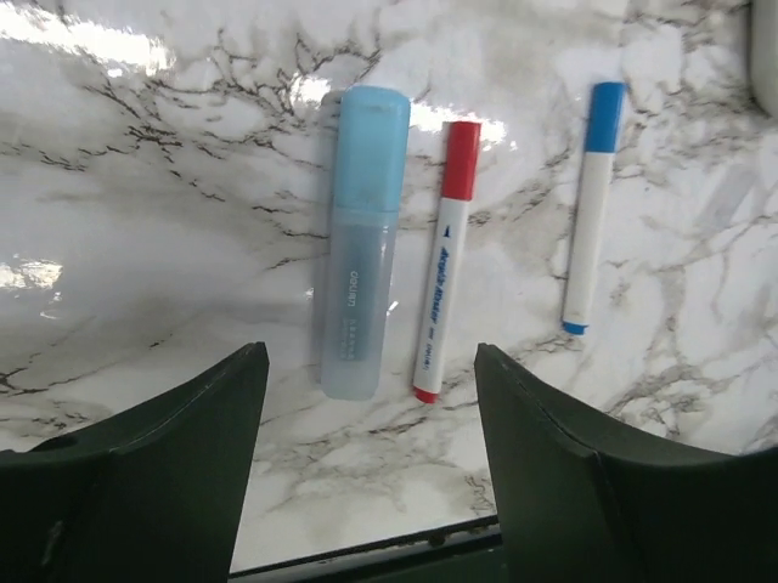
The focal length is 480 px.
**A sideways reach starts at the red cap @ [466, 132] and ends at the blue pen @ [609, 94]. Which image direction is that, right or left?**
right

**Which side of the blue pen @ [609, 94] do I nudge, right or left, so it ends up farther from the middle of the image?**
left

